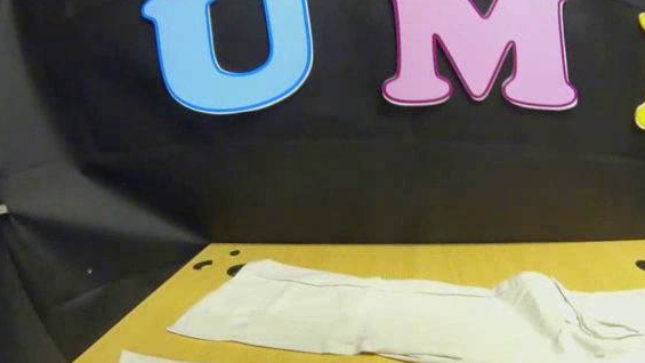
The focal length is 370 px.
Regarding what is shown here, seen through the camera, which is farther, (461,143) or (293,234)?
(293,234)

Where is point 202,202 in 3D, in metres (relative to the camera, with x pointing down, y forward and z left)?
(0.046, 0.751, 0.256)

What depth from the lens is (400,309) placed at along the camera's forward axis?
19.29 inches

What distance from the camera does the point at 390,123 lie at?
595 millimetres

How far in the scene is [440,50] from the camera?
1.722ft

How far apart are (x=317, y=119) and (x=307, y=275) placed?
0.312 metres

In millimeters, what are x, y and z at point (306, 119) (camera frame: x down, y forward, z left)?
(-122, 619, 27)

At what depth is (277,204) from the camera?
0.719 meters

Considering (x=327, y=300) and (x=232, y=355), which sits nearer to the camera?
(x=232, y=355)

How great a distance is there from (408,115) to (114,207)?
2.231 ft

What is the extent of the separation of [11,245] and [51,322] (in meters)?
0.233

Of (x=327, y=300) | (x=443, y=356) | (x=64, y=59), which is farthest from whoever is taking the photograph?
(x=64, y=59)

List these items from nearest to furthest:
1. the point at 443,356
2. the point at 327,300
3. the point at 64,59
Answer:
1. the point at 443,356
2. the point at 327,300
3. the point at 64,59

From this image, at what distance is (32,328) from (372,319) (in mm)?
779

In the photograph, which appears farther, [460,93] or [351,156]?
[351,156]

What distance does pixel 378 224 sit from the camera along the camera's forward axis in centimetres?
69.7

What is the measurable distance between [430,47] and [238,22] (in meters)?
0.318

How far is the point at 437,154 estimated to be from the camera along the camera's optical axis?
60.4cm

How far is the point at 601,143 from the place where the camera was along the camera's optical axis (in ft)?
1.694

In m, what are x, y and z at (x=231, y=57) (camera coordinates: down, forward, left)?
(-0.248, 0.589, 0.154)

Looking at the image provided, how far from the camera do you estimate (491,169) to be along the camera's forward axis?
59.5cm

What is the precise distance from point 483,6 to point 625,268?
0.573m

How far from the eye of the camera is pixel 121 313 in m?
0.763
